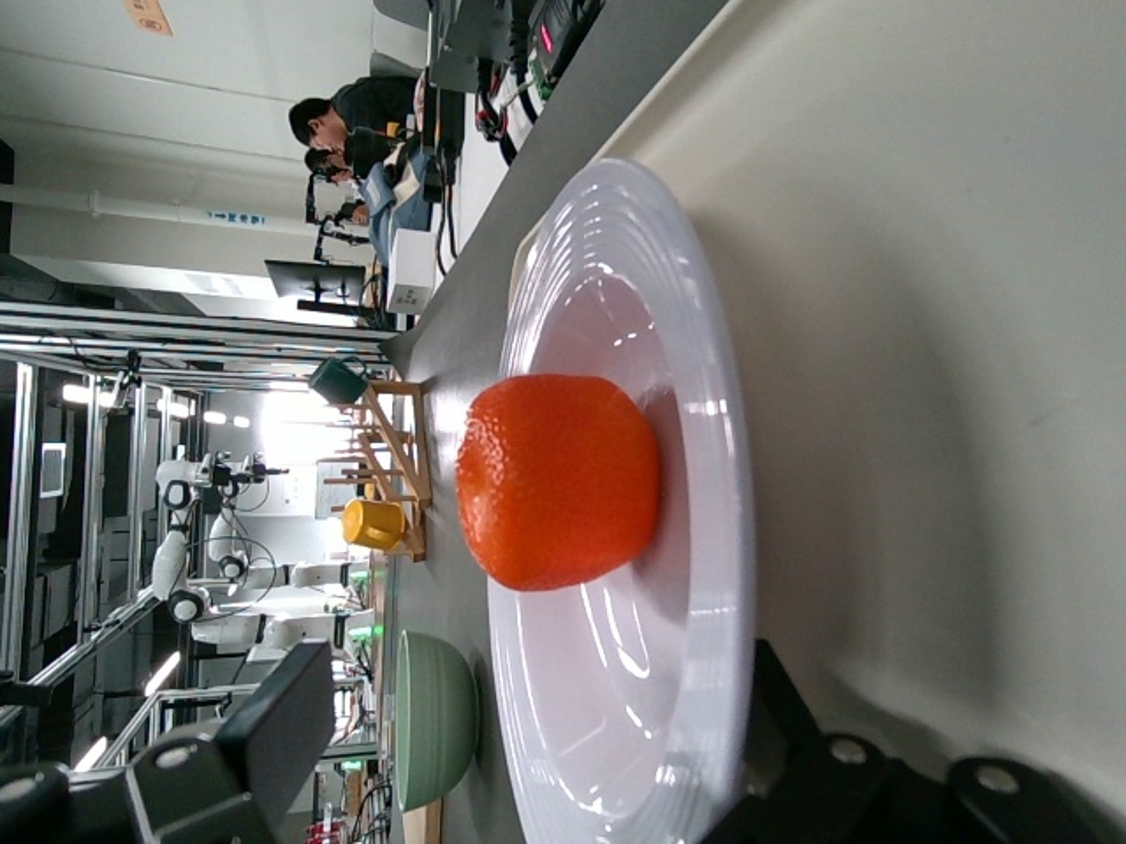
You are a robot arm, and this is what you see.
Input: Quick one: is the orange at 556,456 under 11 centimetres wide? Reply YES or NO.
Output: YES.
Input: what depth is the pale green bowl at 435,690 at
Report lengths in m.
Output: It's 0.503 metres away.
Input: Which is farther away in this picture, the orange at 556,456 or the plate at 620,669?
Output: The plate is farther.
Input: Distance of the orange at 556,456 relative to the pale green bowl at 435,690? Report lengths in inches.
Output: Close to 14.8 inches.
